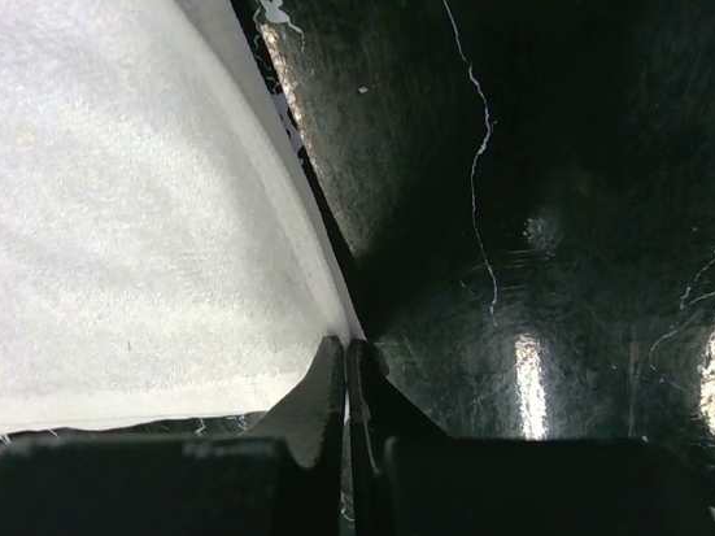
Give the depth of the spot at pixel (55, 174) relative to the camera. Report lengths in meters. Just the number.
0.133

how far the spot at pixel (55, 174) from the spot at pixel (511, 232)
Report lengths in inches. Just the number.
4.7

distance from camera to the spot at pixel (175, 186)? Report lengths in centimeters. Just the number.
13.0

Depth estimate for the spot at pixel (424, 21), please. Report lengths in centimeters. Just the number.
10.3

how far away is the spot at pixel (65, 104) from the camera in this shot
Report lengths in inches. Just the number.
4.9

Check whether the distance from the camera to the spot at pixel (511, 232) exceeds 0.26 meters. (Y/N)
N

